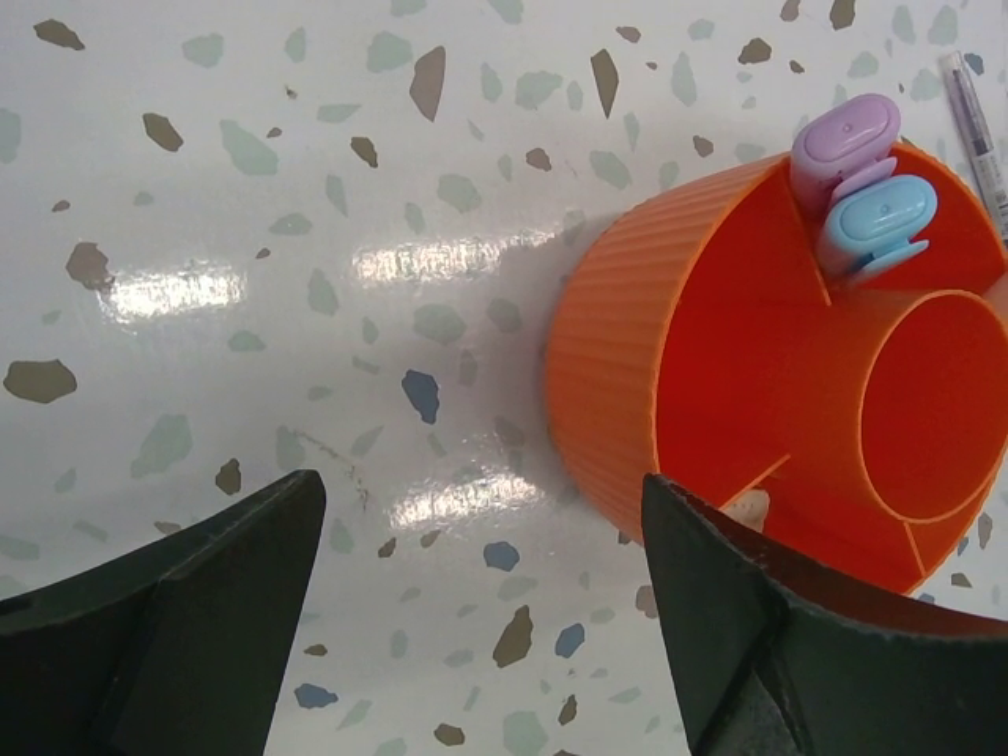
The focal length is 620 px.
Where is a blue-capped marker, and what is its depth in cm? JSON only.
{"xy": [870, 229], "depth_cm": 14.0}
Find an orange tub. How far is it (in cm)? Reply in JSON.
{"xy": [709, 366], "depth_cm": 20.2}
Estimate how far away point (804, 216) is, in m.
0.162
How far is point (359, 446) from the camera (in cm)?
22.7
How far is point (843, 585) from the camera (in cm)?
8.2
